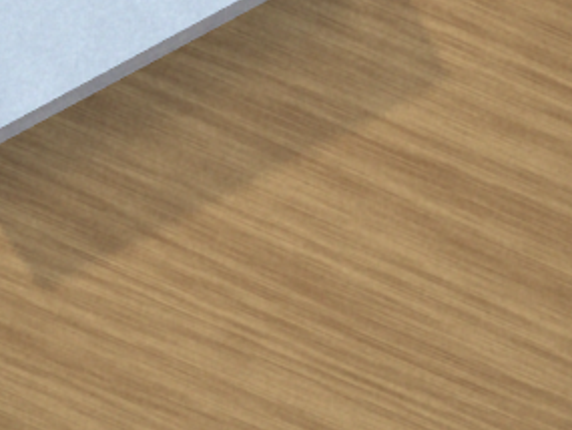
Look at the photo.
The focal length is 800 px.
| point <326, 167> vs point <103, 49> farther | Point <326, 167> |
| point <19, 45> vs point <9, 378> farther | Point <9, 378> |
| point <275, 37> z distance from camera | 26 centimetres |
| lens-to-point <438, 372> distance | 27 centimetres |
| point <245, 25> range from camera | 25 centimetres |
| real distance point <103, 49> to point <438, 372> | 15 centimetres |
